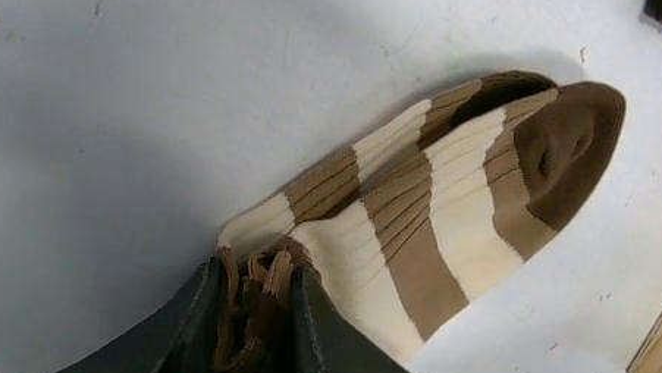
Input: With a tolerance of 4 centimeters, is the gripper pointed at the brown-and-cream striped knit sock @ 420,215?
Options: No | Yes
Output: No
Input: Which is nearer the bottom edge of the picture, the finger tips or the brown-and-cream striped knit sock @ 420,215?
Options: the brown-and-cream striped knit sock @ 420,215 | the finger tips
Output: the finger tips
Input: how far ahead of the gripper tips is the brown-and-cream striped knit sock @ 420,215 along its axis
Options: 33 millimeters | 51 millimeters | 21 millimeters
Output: 33 millimeters
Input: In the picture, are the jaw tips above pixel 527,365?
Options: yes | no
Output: yes
